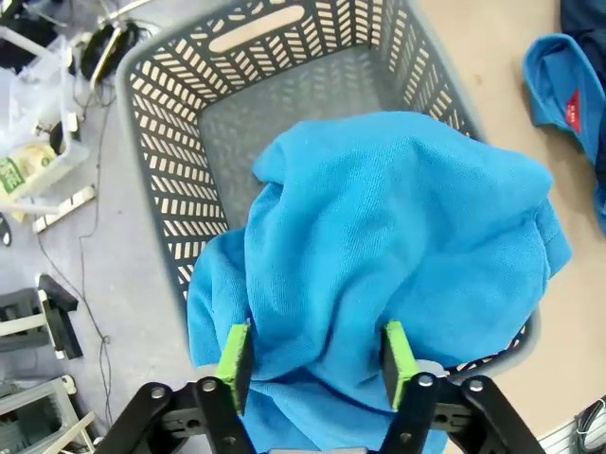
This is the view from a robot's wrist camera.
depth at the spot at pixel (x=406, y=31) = 21.6 cm.
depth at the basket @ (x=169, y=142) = 27.0 cm.
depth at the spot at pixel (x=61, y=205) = 137.9 cm.
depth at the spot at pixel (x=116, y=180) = 135.0 cm.
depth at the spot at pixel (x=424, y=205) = 14.1 cm.
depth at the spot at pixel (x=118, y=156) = 134.9 cm.
